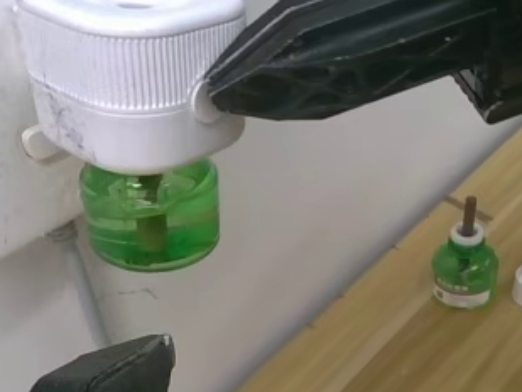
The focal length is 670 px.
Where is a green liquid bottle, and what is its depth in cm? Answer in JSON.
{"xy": [151, 222], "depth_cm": 20.1}
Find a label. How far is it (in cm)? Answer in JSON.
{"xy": [455, 299], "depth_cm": 43.7}
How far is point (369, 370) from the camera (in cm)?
41.1
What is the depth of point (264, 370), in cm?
41.6
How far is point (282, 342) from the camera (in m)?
0.444
